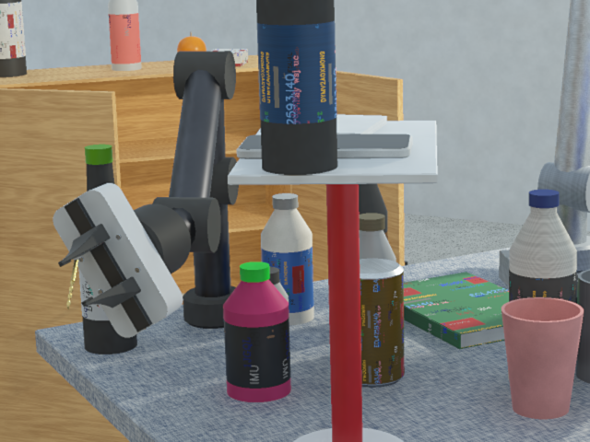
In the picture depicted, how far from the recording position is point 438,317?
1573 mm

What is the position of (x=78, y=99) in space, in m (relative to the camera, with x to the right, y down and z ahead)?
(-0.422, -0.237, 2.673)

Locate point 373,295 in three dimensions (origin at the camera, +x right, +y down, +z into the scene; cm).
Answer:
(8.0, 7.5, 138.2)

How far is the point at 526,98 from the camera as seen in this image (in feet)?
16.433

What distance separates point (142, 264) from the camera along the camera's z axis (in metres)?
1.218

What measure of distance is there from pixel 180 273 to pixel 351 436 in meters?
2.028

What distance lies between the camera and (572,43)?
5.837 feet

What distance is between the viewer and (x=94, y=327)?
60.17 inches

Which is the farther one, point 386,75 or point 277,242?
point 386,75

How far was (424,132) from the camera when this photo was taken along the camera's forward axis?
1218 mm

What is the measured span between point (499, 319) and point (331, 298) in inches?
16.41

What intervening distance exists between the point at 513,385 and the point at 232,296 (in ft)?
0.957

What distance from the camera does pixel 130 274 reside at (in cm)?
122.4

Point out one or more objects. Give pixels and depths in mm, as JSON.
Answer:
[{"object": "bottle", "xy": [290, 255], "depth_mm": 1595}, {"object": "can", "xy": [382, 322], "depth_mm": 1390}]

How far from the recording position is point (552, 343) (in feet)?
4.221

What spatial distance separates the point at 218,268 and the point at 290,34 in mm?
617

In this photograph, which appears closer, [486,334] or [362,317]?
[362,317]

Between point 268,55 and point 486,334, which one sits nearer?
point 268,55
